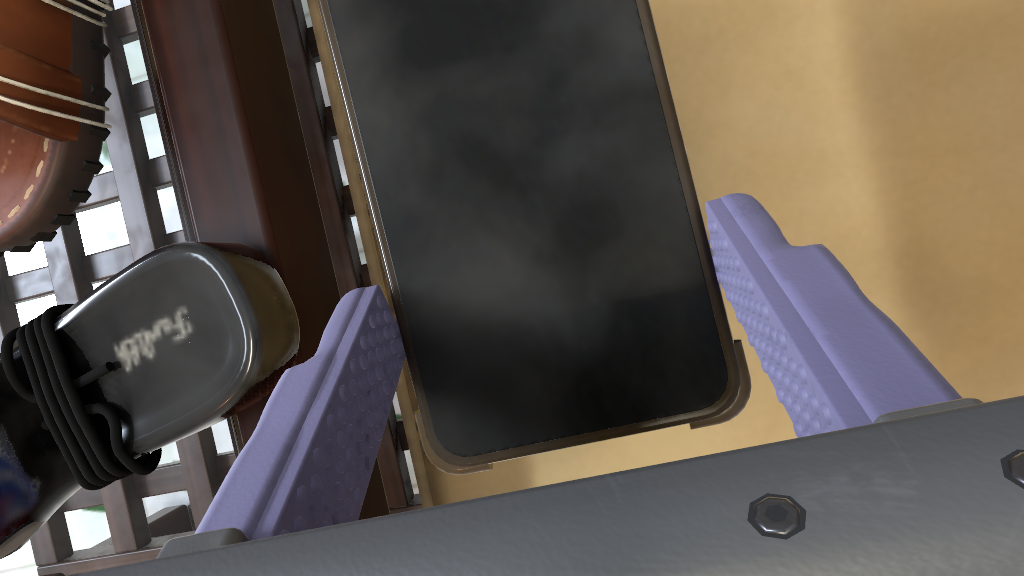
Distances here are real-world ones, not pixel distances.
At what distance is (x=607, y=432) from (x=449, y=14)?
10.5 cm

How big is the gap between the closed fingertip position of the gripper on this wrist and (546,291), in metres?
0.004

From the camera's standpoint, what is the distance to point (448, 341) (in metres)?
0.154

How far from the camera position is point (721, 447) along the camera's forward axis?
238 millimetres

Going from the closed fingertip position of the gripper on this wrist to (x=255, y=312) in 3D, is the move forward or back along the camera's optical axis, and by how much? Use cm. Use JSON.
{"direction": "forward", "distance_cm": 4.4}

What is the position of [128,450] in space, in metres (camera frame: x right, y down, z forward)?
(-0.124, 0.053, 0.207)

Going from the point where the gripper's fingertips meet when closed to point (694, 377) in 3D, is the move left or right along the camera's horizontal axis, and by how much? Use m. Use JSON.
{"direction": "right", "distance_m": 0.033}

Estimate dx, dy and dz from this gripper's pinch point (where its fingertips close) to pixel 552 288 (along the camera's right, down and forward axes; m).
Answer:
(0.001, 0.002, -0.003)

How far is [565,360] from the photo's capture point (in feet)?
0.492

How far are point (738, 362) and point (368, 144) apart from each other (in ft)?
0.332

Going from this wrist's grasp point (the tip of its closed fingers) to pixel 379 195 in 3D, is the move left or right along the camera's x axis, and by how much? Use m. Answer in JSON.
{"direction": "left", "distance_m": 0.040}

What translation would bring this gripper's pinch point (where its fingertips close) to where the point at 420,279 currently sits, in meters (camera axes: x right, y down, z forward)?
(-0.030, 0.000, 0.002)

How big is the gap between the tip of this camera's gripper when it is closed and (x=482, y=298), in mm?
16

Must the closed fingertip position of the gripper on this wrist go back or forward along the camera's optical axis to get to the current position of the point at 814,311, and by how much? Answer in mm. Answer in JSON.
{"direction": "back", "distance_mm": 56}

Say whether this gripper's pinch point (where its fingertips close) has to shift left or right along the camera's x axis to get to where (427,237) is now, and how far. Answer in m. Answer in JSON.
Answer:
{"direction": "left", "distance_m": 0.028}

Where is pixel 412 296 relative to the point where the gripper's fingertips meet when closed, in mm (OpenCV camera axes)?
(-32, 4, 3)

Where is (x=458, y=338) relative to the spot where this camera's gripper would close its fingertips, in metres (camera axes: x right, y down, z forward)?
(-0.021, 0.014, 0.001)

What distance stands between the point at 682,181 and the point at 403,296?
7.1 centimetres

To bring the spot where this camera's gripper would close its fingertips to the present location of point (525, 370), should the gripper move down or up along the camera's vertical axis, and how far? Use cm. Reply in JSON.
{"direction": "down", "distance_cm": 2.2}

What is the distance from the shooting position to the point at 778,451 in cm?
6.1
